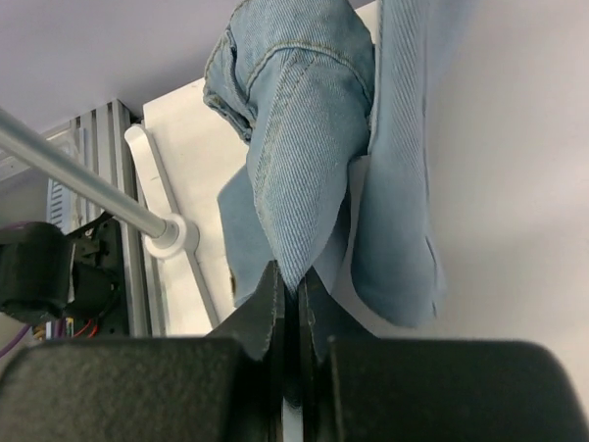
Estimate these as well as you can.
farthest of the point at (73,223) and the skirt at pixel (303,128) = the point at (73,223)
